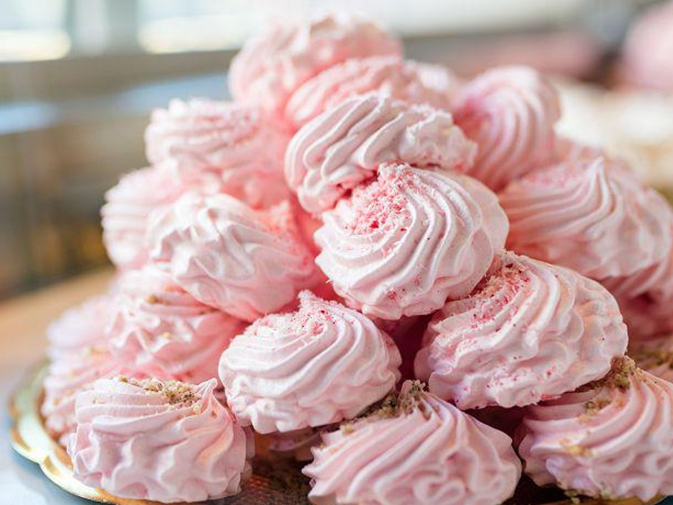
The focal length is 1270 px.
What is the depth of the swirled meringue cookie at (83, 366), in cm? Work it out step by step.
Edge pixels: (80, 305), (68, 440)
Actual span: about 5.7 cm
Span in pixels = sqrt((80 - 68)^2 + (440 - 305)^2) = 136 px
Depth = focal length * actual span / span in pixels = 1270 * 5.7 / 136 = 53.2 cm
